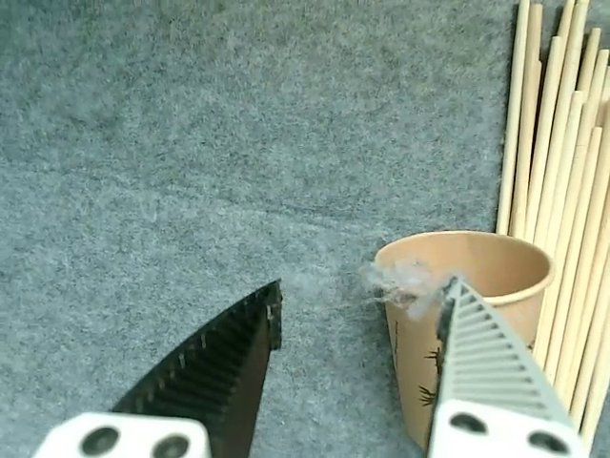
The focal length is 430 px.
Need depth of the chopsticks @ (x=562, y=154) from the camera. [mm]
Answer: Maybe 201 mm.
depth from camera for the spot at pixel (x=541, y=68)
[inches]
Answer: The spot at pixel (x=541, y=68) sits about 8 in away.
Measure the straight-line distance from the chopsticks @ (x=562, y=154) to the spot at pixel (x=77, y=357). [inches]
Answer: It comes to 11 in.
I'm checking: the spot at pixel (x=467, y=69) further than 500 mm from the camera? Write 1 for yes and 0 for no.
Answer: 0
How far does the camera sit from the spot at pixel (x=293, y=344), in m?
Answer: That's 0.24 m.
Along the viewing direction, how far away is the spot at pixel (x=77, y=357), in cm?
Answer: Somewhere near 25 cm.
